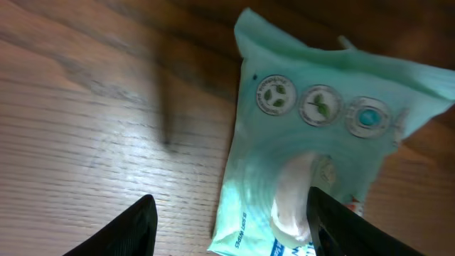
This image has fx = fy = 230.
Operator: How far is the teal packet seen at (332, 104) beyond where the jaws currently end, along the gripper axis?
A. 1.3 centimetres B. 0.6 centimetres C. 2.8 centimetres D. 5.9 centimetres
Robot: C
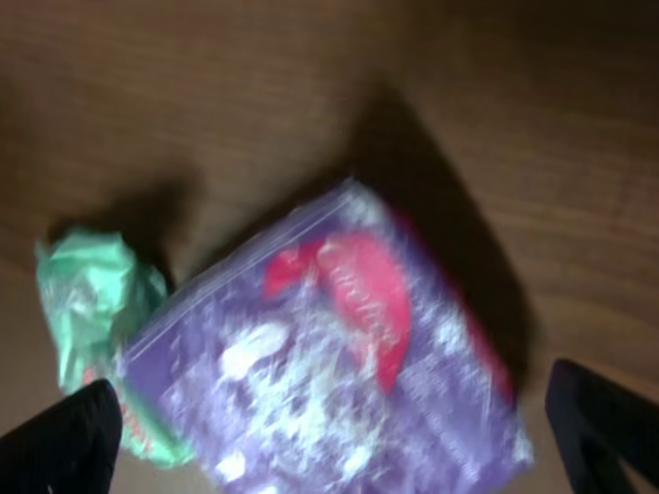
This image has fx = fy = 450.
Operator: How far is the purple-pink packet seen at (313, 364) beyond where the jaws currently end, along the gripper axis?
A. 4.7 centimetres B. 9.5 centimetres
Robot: A
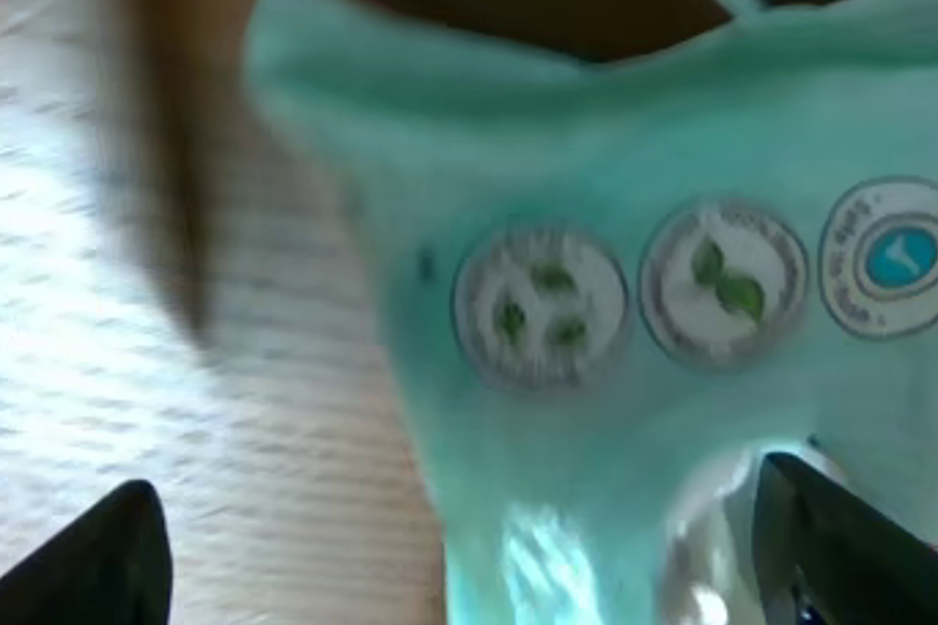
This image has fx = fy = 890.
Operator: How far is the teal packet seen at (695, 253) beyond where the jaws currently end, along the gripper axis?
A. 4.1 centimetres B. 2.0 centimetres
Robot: B
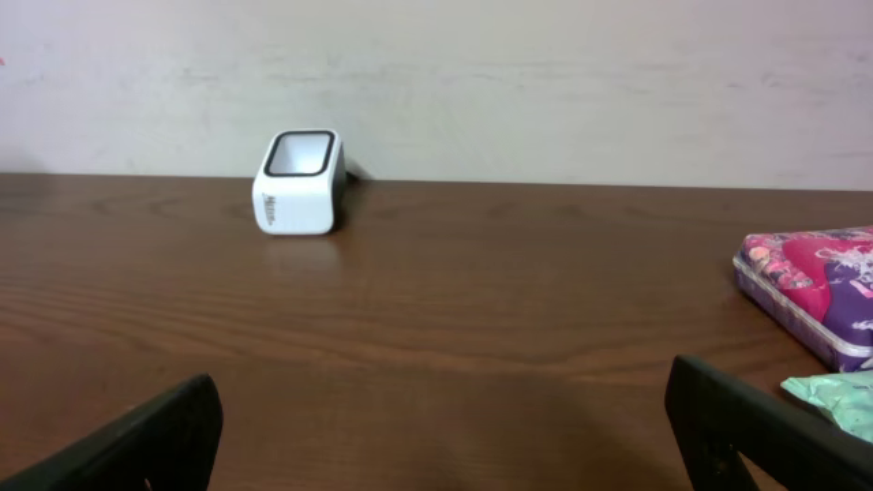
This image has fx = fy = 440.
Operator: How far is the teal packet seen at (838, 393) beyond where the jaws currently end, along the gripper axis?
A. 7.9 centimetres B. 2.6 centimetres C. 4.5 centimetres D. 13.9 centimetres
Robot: D
